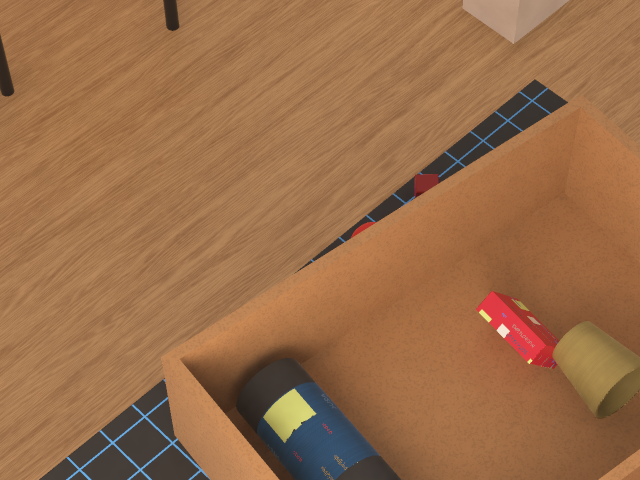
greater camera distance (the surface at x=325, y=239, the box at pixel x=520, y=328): The surface at x=325, y=239
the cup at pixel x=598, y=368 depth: 1.78 metres
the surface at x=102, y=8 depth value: 3.44 metres
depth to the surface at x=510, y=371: 1.86 metres
